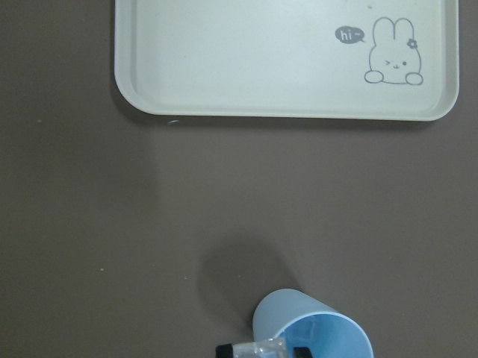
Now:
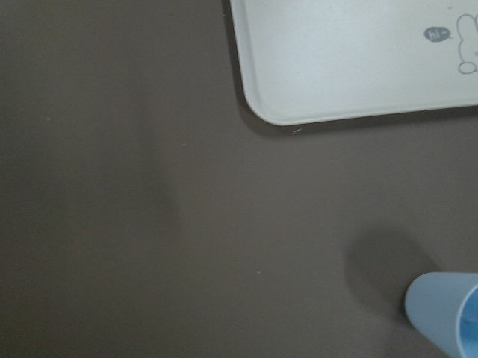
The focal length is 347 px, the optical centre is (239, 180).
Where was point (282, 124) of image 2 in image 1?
[154, 113]
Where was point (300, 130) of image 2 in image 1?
[176, 121]
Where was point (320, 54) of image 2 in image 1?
[212, 38]
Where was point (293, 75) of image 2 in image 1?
[177, 58]
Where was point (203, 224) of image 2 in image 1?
[51, 209]
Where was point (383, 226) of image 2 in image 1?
[249, 235]
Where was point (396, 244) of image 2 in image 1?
[259, 255]
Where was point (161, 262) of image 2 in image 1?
out of view
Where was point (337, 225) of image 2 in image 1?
[199, 228]
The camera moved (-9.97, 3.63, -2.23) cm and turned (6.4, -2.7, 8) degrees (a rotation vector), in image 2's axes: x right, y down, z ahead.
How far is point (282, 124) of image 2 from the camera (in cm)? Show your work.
Same point in image 1: (154, 113)
Lens distortion: small
Corrected for the turn = (154, 113) rotated by (-6.4, 2.7, -8) degrees = (167, 164)
Shift in x = 167 − 282 = -115 px
Pixels from centre = 167 − 239 = -72 px
Depth = (focal length × move right − pixels from centre × move ahead) / shift = (347 × (-9.97) − (-72) × (-2.23)) / (-115) = (-3459.59 − 160.56) / (-115) = -3620.15 / (-115) = 31.5 cm
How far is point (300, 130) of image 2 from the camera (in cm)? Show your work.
Same point in image 1: (176, 121)
Lens distortion: small
Corrected for the turn = (176, 121) rotated by (-6.4, 2.7, -8) degrees = (189, 168)
Shift in x = 189 − 300 = -111 px
Pixels from centre = 189 − 239 = -50 px
Depth = (focal length × move right − pixels from centre × move ahead) / shift = (347 × (-9.97) − (-50) × (-2.23)) / (-111) = (-3459.59 − 111.5) / (-111) = -3571.09 / (-111) = 32.2 cm
